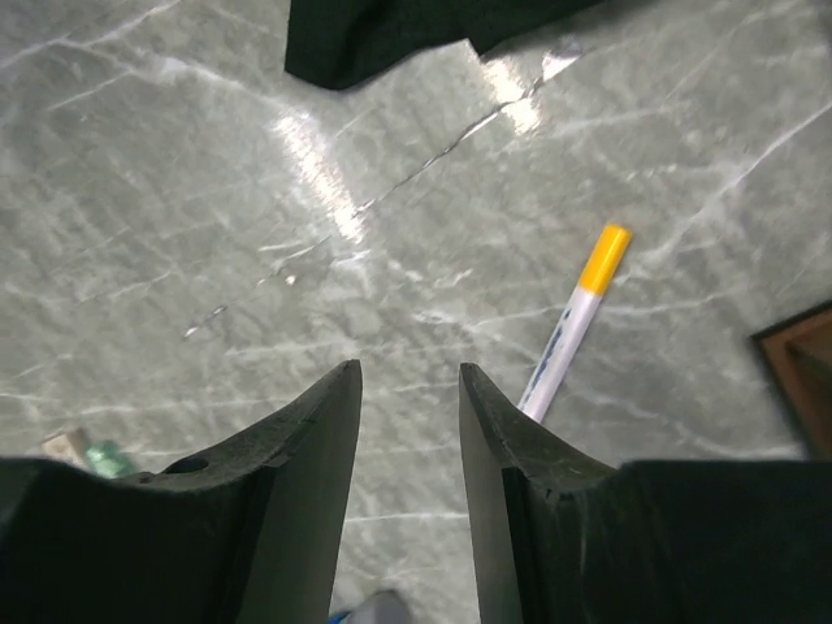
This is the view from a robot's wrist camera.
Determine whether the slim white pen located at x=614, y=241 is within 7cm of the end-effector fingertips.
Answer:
no
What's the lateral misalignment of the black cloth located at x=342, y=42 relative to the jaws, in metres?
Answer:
0.033m to the left
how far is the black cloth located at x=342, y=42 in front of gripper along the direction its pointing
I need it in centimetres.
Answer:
15.2cm
